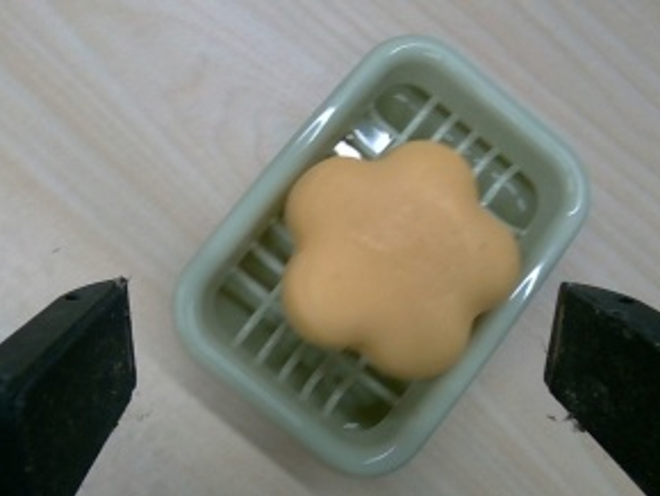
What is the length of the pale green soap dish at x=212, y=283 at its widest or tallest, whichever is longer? 12.0cm
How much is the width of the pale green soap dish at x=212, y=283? 8.6cm
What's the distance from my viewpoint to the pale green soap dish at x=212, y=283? 14.2cm
